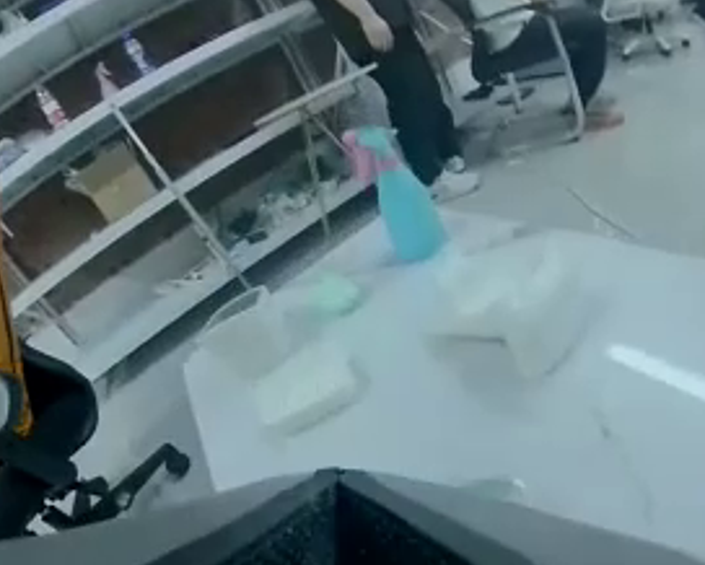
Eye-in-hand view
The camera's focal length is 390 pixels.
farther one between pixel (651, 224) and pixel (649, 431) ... pixel (651, 224)
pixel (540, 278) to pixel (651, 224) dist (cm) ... 102.4
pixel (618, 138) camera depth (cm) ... 147.6
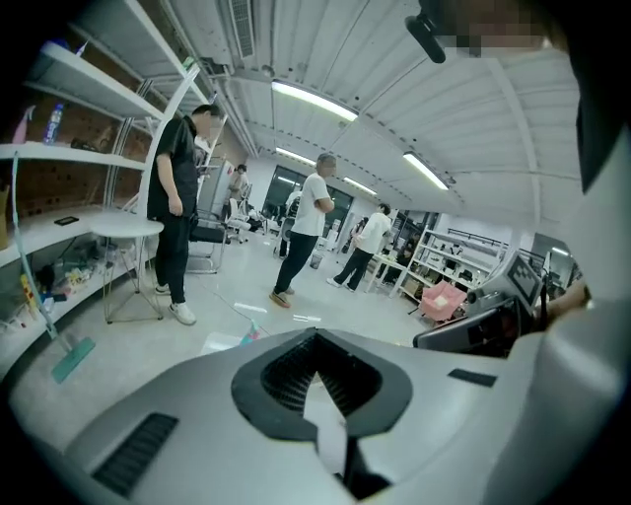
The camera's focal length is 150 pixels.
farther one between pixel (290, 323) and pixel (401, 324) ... pixel (401, 324)
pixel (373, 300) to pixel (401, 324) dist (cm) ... 69.3
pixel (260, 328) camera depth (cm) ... 114.0
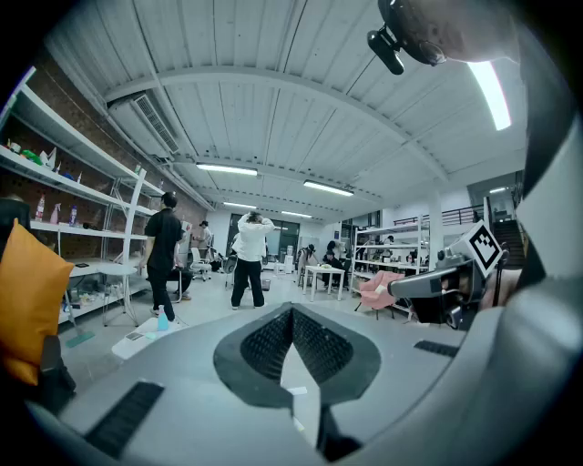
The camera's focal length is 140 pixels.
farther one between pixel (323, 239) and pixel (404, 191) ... pixel (323, 239)
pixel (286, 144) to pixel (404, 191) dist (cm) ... 325.2
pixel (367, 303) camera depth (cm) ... 216.9
